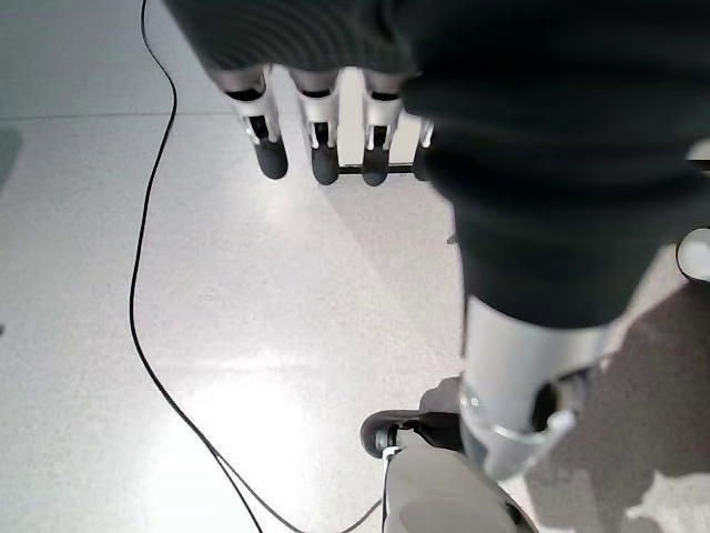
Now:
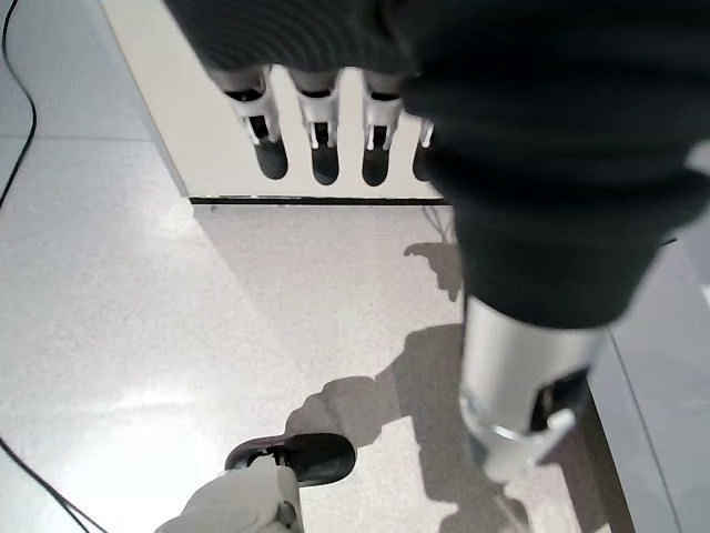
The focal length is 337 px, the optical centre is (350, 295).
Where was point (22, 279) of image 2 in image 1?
[174, 244]
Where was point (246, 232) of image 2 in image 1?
[371, 202]
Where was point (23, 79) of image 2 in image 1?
[163, 59]
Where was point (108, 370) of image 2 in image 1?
[250, 330]
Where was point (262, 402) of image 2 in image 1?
[393, 373]
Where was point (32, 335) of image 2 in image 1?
[185, 295]
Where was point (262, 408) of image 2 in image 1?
[393, 378]
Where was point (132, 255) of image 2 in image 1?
[266, 225]
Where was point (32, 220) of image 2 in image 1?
[179, 191]
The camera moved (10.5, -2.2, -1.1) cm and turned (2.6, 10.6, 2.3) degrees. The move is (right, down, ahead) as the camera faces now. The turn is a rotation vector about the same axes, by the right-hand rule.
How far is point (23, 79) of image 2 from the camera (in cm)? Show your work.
Match in image 1: (163, 59)
Lens distortion: small
With the camera's turn undone = (163, 59) rotated by (-2.6, -10.6, -2.3) degrees = (69, 61)
Disparity in x = 69 - 23 = 46 px
Pixels from centre = 69 - 350 = -281 px
Depth = (focal length * move right - pixels from centre * move ahead) / disparity = (337 * 10.5 - (-281) * (-1.1)) / 46 = (3538.5 - 309.1) / 46 = 3229.4 / 46 = 70.2 cm
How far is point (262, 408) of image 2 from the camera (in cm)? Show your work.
Match in image 1: (393, 378)
Lens distortion: small
With the camera's turn undone = (393, 378) rotated by (-2.6, -10.6, -2.3) degrees = (334, 393)
Disparity in x = 334 - 262 = 72 px
Pixels from centre = 334 - 350 = -16 px
Depth = (focal length * move right - pixels from centre * move ahead) / disparity = (337 * 10.5 - (-16) * (-1.1)) / 72 = (3538.5 - 17.6) / 72 = 3520.9 / 72 = 48.9 cm
